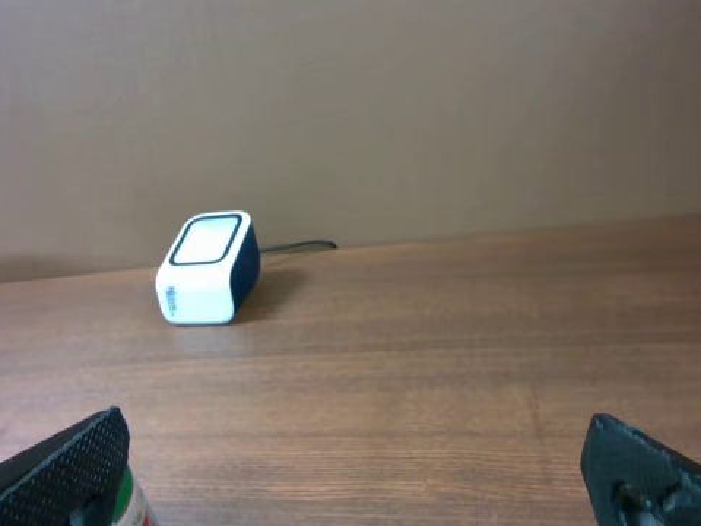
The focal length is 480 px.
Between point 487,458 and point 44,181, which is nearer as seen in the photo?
point 487,458

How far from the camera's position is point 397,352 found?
423 millimetres

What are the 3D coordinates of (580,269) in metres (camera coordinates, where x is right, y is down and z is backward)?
(0.246, 0.007, -0.501)

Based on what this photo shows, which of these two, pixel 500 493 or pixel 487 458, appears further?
pixel 487 458

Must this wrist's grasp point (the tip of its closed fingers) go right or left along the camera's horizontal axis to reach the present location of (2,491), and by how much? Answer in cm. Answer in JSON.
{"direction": "left", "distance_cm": 4.7}

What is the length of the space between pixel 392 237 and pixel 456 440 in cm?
34.7

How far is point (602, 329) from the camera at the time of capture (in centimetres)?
40.6

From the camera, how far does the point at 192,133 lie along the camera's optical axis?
59.9cm

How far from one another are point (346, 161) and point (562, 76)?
0.263m

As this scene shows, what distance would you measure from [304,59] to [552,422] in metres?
0.450

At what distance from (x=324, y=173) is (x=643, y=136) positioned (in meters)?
0.376

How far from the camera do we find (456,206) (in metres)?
0.603

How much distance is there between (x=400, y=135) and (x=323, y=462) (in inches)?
15.23

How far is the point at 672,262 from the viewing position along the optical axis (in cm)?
48.4

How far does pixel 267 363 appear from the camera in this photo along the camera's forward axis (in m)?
0.441

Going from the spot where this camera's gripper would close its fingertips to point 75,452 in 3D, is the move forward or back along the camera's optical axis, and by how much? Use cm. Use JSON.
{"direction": "back", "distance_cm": 1.7}

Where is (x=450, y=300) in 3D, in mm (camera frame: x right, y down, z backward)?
(103, 38, -488)

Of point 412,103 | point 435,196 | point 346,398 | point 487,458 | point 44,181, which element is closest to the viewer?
point 487,458

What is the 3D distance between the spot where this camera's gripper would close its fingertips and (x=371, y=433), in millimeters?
264

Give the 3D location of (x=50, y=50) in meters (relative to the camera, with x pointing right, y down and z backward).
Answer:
(-0.362, -0.257, -0.569)

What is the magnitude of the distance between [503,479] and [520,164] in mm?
391

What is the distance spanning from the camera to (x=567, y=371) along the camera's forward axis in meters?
0.367

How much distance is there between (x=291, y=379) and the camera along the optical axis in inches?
16.26

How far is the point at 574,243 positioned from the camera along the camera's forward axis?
554 mm

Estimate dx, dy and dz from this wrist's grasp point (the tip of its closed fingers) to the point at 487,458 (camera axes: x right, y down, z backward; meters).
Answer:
(0.088, 0.093, -0.212)

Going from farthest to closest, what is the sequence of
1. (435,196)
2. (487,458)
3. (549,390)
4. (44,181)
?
(44,181) > (435,196) > (549,390) > (487,458)

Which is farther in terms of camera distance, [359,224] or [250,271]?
[359,224]
